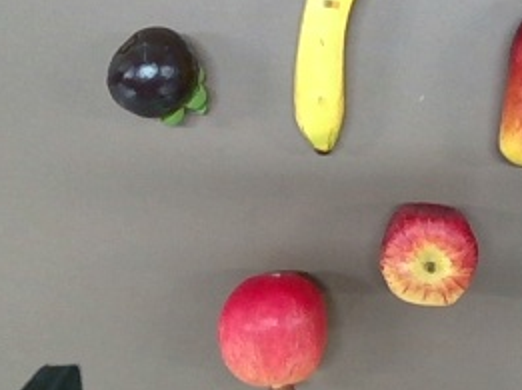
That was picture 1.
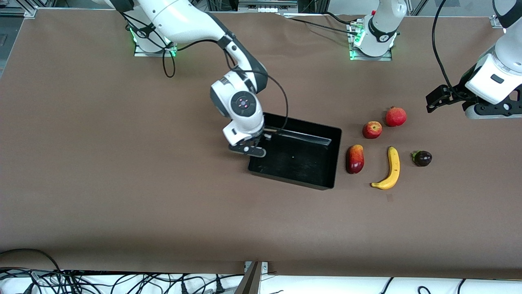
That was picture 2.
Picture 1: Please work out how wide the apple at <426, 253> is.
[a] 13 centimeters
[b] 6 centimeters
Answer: [b] 6 centimeters
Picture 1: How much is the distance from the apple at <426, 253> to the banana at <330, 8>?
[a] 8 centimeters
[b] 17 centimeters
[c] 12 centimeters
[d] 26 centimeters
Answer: [b] 17 centimeters
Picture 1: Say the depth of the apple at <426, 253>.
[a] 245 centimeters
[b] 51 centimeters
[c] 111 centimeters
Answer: [b] 51 centimeters
